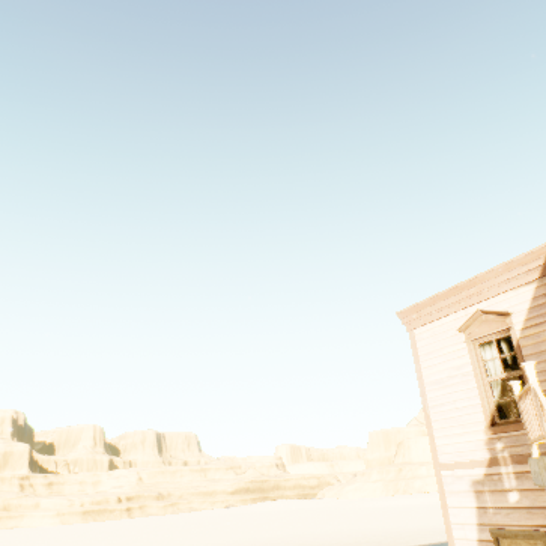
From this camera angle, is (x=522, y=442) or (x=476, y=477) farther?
(x=476, y=477)

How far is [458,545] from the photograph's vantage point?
10429mm

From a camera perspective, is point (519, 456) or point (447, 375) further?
point (447, 375)

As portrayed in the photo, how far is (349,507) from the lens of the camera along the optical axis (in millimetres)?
76099

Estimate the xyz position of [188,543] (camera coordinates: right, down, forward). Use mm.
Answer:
(-6477, 20591, 41539)

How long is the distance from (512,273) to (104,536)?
191 feet

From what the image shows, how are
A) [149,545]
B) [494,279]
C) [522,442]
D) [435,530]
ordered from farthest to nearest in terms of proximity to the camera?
[149,545], [435,530], [494,279], [522,442]

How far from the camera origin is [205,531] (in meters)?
52.4

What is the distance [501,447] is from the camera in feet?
31.7

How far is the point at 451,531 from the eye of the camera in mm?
10561

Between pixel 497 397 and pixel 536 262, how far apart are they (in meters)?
2.92

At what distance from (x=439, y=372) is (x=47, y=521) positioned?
311 ft

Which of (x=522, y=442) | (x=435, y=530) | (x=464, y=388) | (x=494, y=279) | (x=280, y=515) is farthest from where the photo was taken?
(x=280, y=515)

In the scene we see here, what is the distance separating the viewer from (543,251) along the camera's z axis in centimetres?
893

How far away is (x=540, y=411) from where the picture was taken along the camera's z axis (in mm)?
6517

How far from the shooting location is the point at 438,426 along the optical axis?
36.5 ft

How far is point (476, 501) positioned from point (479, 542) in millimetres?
677

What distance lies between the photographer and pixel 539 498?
352 inches

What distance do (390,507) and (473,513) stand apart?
67.6 metres

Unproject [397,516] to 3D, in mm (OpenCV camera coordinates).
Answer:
(13142, 24651, 54142)

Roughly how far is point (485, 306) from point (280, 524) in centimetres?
5173

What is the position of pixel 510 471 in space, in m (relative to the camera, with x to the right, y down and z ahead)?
(4.44, 3.58, 9.47)

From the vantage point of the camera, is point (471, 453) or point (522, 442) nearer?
point (522, 442)
